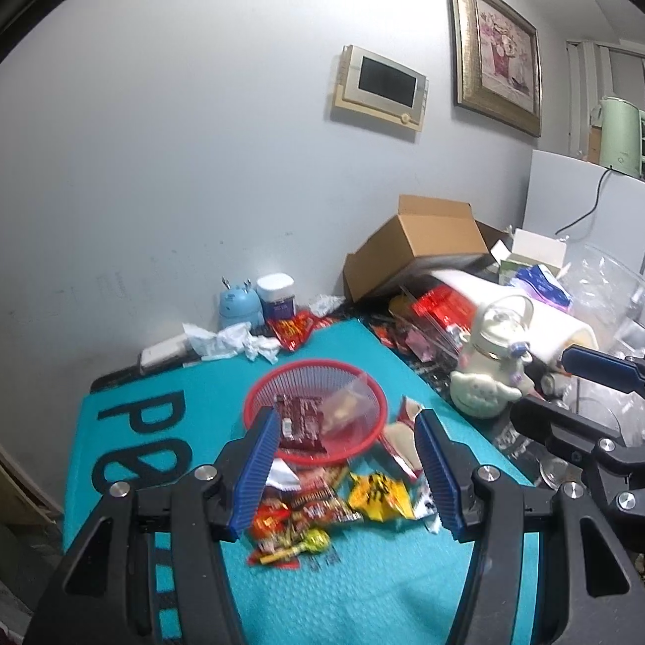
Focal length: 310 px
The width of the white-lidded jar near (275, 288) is 6.9 cm.
